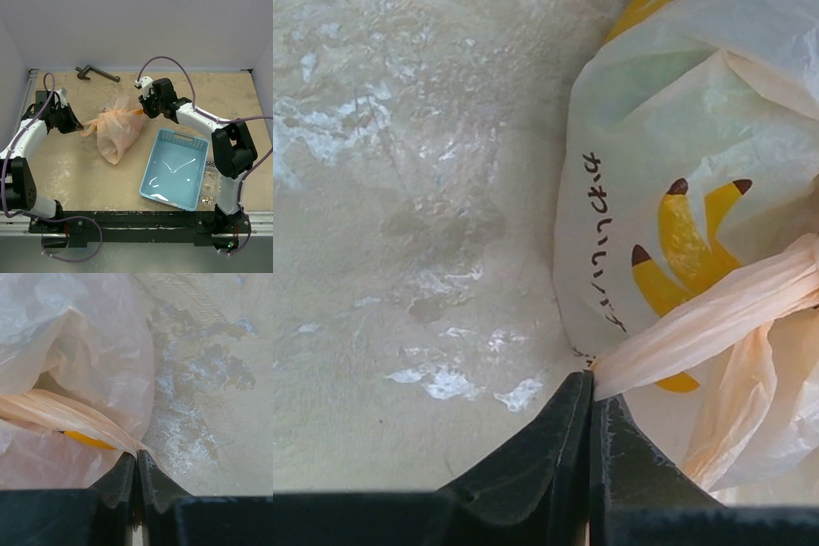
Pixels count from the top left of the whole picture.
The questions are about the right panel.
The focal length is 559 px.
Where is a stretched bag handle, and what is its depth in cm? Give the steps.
Position in the image: (713, 315)
Edge pixels: (596, 379), (816, 267)
Span in pixels = √((816 − 596)² + (379 − 267)²) = 247 px
Real span ≈ 6.5 cm
Depth = focal length × real span ÷ span in pixels = 559 × 6.5 ÷ 247 = 14.7 cm
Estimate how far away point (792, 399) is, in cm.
15.1
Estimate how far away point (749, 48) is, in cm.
15.3
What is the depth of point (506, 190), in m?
0.233
